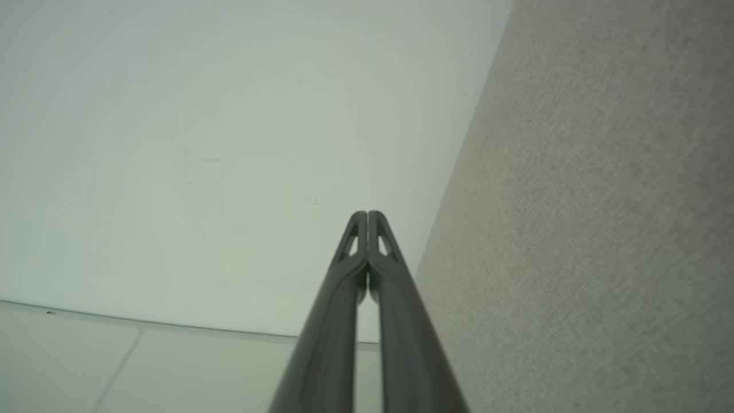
The depth of pixel (98, 206) is 74.2 cm.
The segment joining pixel (223, 216) and pixel (196, 45) has a length of 41.7 cm.
The distance of pixel (261, 99) from pixel (569, 275) is about 60.0 cm.
Between pixel (460, 306) and pixel (196, 45), the one that comes first in depth is pixel (460, 306).
